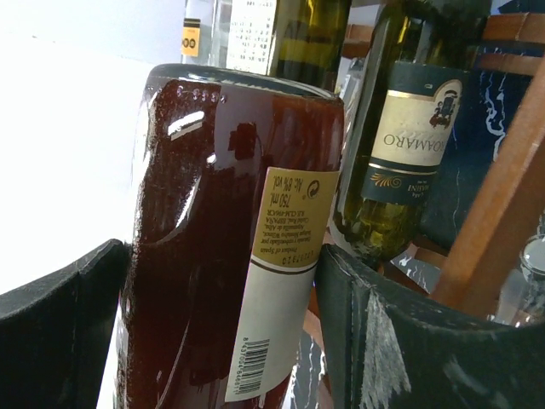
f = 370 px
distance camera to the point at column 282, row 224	11 cm
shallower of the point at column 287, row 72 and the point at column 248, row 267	The point at column 248, row 267
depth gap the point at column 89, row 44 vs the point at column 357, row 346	50 cm
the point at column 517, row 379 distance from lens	5 cm
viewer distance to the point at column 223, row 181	10 cm
